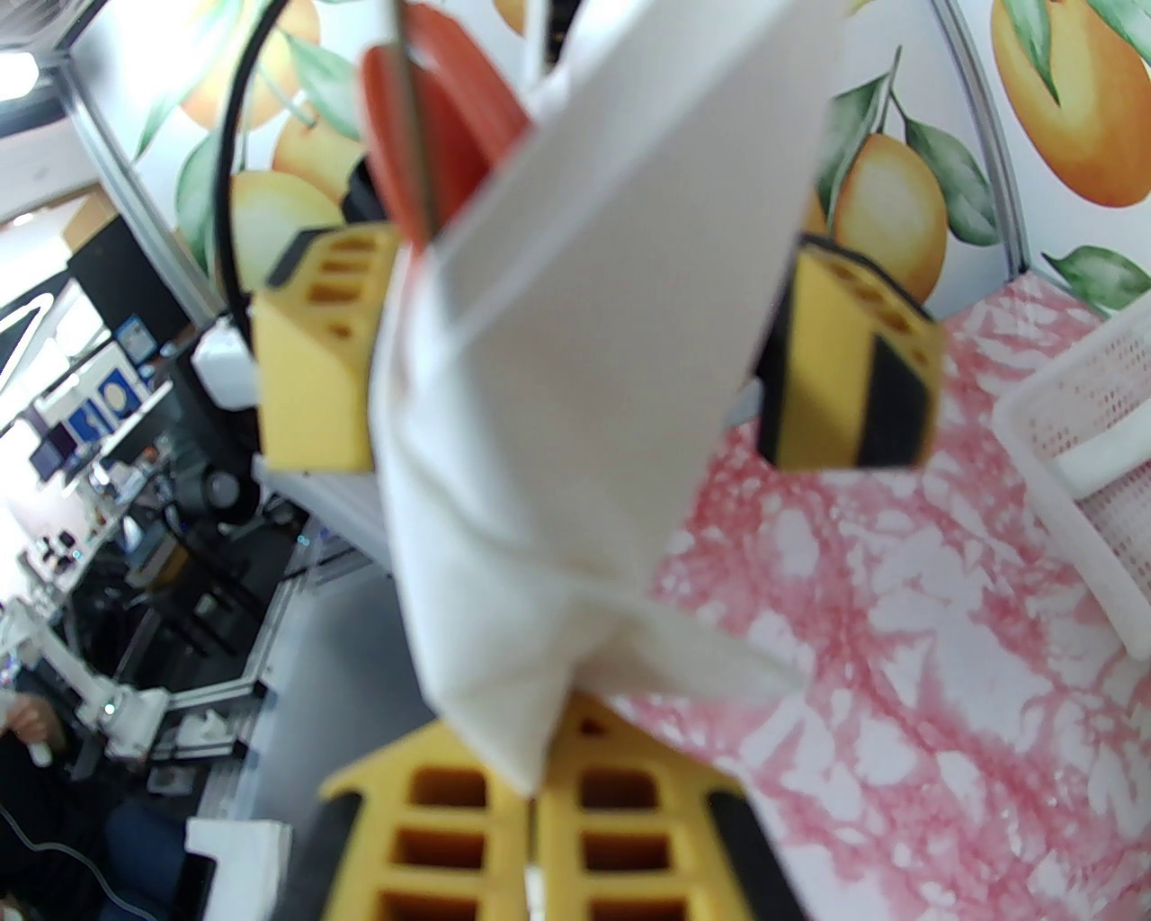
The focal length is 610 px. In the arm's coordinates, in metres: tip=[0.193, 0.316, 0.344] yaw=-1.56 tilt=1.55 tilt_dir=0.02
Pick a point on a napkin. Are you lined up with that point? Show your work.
Napkin: pixel (565, 353)
Spot straight below the gripper: below the picture
Offset right in the picture ≈ 0.032 m
Offset up in the picture ≈ 0.000 m
Picture right, in the arm's axes = (cos(yaw), sin(yaw)) = (cos(-1.56), sin(-1.56)) = (0.011, -1.000)
Picture up, in the arm's axes = (-sin(yaw), cos(yaw)) = (1.000, 0.011)
Move = offset right × picture right + offset up × picture up = 0.032 × (0.011, -1.000) + 0.000 × (1.000, 0.011) = (0.000, -0.032) m
Target = tip + move = (0.193, 0.316) + (0.000, -0.032) = (0.193, 0.284) m
Length of the move = √(0.000² + (-0.032)²) = 0.032 m
Lined up (within 0.02 m)? 0.032 ≥ 0.02, so no
